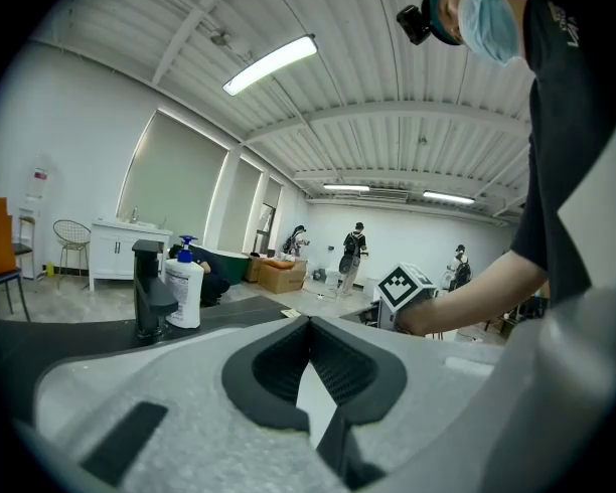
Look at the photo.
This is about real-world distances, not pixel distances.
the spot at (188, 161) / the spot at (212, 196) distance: 0.80 m
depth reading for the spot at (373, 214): 4.18 m
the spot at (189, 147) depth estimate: 1.96 m
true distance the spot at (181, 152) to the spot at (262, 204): 2.13 m
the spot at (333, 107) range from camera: 1.70 m
